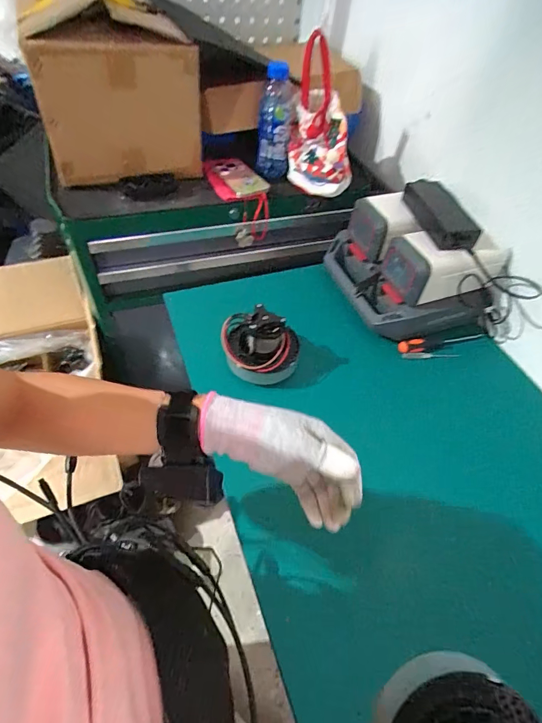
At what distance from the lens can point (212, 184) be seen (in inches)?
32.80

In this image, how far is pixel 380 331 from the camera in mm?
754

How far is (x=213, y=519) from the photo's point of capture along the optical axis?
4.103 ft

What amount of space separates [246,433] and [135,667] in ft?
0.60

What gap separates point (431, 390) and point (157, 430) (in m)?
0.55

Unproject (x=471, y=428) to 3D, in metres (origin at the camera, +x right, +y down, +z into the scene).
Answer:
(0.358, 0.120, 0.703)

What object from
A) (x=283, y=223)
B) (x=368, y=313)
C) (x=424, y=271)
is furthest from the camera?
(x=283, y=223)

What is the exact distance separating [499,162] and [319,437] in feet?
2.92

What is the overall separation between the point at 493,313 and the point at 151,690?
2.463 feet

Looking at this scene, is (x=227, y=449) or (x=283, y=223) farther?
(x=283, y=223)

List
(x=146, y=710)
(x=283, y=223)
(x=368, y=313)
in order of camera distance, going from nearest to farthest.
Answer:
1. (x=146, y=710)
2. (x=368, y=313)
3. (x=283, y=223)

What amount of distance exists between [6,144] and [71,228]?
703mm

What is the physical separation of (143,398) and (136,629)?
18.0 cm

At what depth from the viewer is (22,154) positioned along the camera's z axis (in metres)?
1.16

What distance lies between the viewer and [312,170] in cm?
83.4

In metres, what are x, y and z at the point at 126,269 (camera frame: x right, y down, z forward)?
(-0.303, -0.193, 0.824)

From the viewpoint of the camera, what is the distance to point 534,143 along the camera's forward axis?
844mm

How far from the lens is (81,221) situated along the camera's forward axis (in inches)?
29.77

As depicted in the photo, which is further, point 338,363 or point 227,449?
point 338,363

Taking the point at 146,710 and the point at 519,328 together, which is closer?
the point at 146,710

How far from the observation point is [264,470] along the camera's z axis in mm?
362

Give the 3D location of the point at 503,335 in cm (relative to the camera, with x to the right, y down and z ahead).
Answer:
(45.4, -5.0, 76.9)

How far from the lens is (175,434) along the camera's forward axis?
345mm
